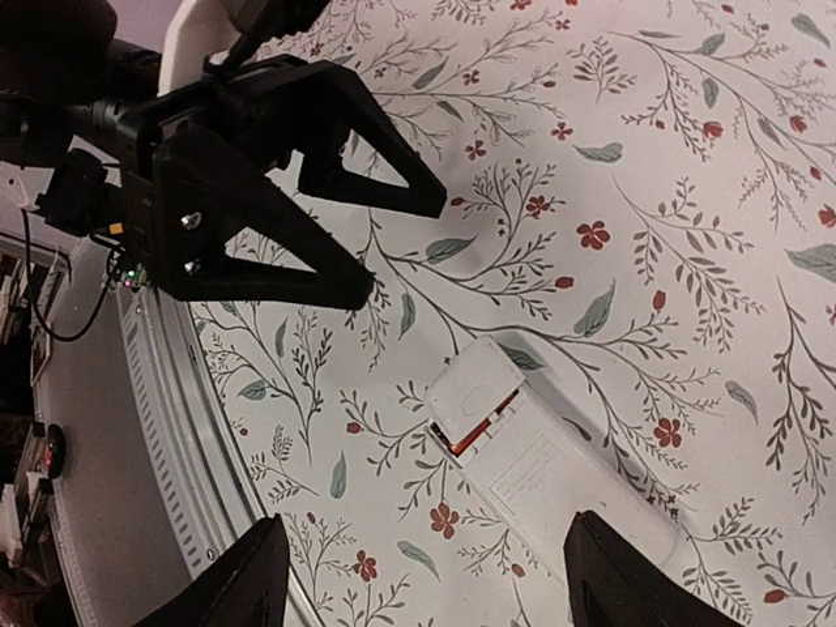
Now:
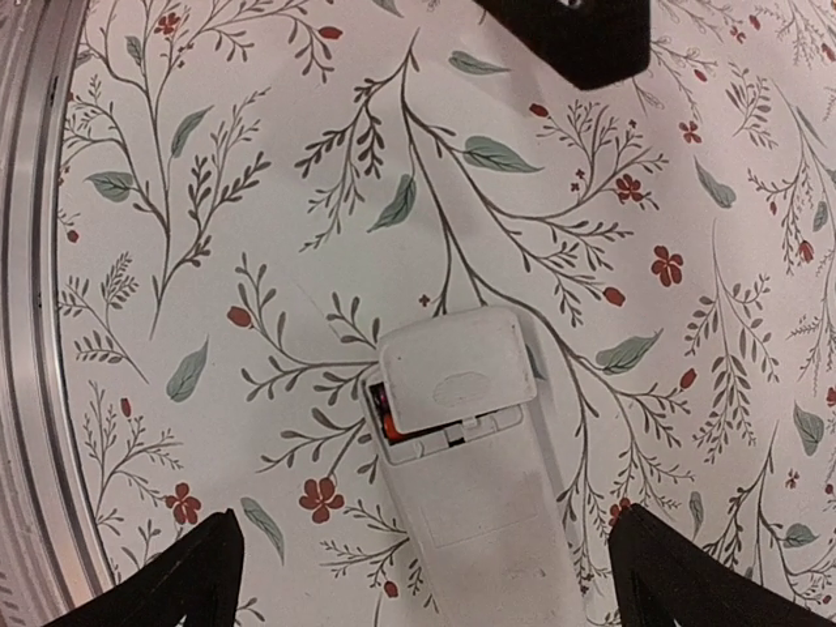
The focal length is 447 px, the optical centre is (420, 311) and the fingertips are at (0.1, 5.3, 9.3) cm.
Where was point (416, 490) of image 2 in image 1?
[482, 478]
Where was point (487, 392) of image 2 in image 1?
[493, 392]
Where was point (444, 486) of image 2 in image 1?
[498, 466]
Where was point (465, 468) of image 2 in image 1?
[505, 448]
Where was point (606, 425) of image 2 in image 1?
[610, 372]
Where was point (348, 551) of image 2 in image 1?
[476, 551]
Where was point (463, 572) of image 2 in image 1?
[542, 526]
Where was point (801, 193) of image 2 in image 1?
[680, 92]
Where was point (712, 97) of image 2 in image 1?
[566, 91]
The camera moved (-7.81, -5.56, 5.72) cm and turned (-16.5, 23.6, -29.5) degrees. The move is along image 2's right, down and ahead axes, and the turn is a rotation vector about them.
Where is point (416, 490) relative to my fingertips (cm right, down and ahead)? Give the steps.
In image 1: (482, 478)
Lens distortion: small
With the camera's turn undone = (482, 478) rotated by (16.5, -23.6, 29.5) degrees = (244, 313)
Parallax in y = 313 − 490 = -177 px
Pixels from centre = 313 − 311 = 2 px
Depth = (focal length × move down − pixels from centre × move ahead) ÷ parallax = (447 × (-5.56) − 2 × 5.72) ÷ (-177) = (-2485.32 − 11.44) ÷ (-177) = -2496.76 ÷ (-177) = 14.1 cm
Right of the camera ≈ -0.1 cm
Down from the camera ≈ 6.0 cm
Offset = (right, down, depth) − fingertips = (-0.1, 6.0, 14.1) − (0.1, 5.3, 9.3) = (-0.2, 0.7, 4.8) cm
Between the fingers? no
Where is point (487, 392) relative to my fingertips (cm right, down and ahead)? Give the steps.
In image 1: (493, 392)
Lens distortion: small
With the camera's turn undone = (493, 392) rotated by (16.5, -23.6, 29.5) degrees = (296, 244)
Parallax in x = 296 − 487 = -191 px
Pixels from centre = 296 − 420 = -124 px
Depth = (focal length × move right − pixels from centre × move ahead) ÷ parallax = (447 × (-7.81) − (-124) × 5.72) ÷ (-191) = (-3491.07 − (-709.28)) ÷ (-191) = -2781.79 ÷ (-191) = 14.6 cm
Right of the camera = (x − centre x) × depth ÷ focal length = (487 − 420) × 14.6 ÷ 447 = 2.2 cm
Down from the camera = (y − centre y) × depth ÷ focal length = (392 − 311) × 14.6 ÷ 447 = 2.6 cm
Offset = (right, down, depth) − fingertips = (2.2, 2.6, 14.6) − (0.1, 5.3, 9.3) = (2.1, -2.7, 5.3) cm
Between the fingers? no
